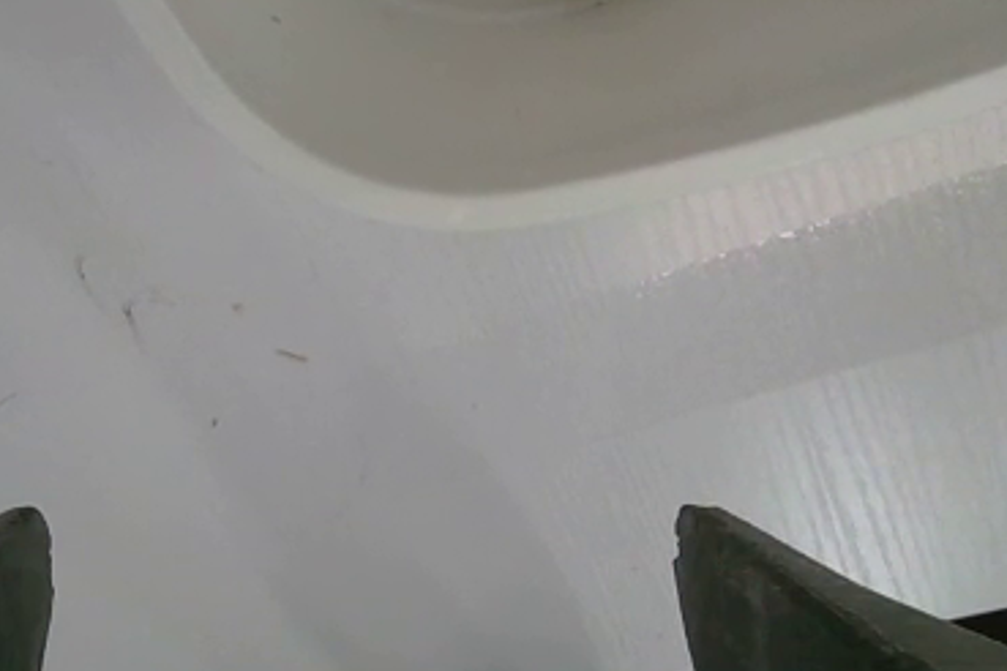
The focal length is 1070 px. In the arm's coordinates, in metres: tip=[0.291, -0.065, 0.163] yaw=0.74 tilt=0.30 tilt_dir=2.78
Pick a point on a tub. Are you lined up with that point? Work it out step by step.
Tub: pixel (397, 129)
Going straight down, the gripper lands at: (446, 140)
Offset right in the image ≈ -0.005 m
Offset up in the image ≈ 0.027 m
Image right, in the arm's axes = (cos(yaw), sin(yaw)) = (cos(0.74), sin(0.74)) = (0.738, 0.674)
Image up, in the arm's axes = (-sin(yaw), cos(yaw)) = (-0.674, 0.738)
Move = offset right * image right + offset up * image up = -0.005 * (0.738, 0.674) + 0.027 * (-0.674, 0.738) = (-0.022, 0.017) m
New position = tip + move = (0.291, -0.065) + (-0.022, 0.017) = (0.269, -0.048) m
Distance to move = sqrt((-0.022)^2 + 0.017^2) = 0.028 m
Lined up (within 0.02 m)? 0.028 >= 0.02, so no
